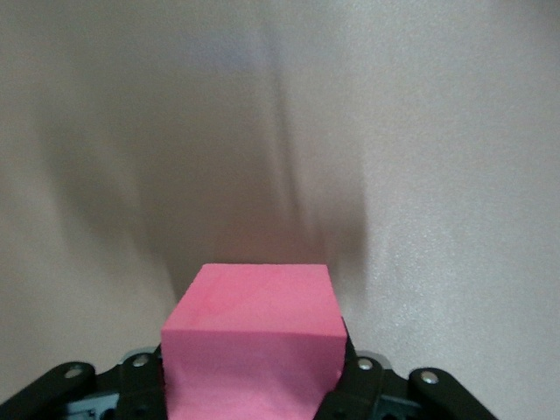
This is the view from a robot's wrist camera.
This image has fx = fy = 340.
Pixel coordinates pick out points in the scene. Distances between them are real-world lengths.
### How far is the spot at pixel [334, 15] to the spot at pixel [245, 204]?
0.088 m

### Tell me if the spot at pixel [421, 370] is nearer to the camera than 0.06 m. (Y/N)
N

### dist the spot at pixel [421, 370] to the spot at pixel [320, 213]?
0.075 m

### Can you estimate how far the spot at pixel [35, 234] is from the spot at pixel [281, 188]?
0.131 m

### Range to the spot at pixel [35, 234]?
0.174 m

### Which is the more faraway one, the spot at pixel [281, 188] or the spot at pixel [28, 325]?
the spot at pixel [28, 325]

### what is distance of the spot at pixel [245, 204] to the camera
0.159 m

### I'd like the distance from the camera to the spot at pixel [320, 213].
0.156 m

